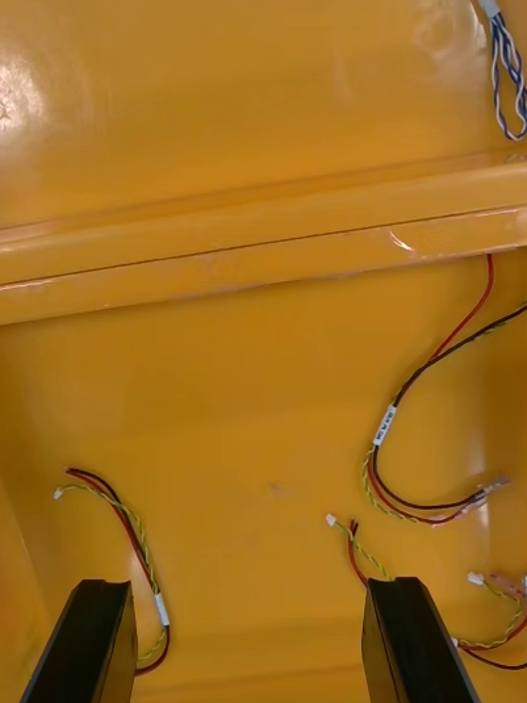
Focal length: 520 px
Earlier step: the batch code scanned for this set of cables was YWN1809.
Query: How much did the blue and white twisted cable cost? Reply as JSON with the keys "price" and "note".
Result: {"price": null, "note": "The price can't be told from the photo."}
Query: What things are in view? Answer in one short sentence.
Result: Several bundles of coloured wires with connectors lie on glossy yellow-orange surfaces, with two dark gripper fingers at the bottom.
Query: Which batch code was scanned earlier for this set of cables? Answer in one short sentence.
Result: The batch code scanned earlier was YWN1809.
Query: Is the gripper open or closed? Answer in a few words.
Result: It is open.
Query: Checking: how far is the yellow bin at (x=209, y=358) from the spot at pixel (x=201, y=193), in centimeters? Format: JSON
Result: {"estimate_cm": 8.3}
